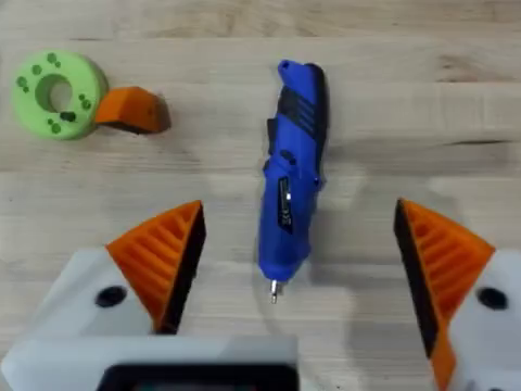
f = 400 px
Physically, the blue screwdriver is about 0.20 metres in length.
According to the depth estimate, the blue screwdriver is 0.35 metres from the camera.
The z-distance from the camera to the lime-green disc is 0.40 metres.
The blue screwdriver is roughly 0.05 metres across.
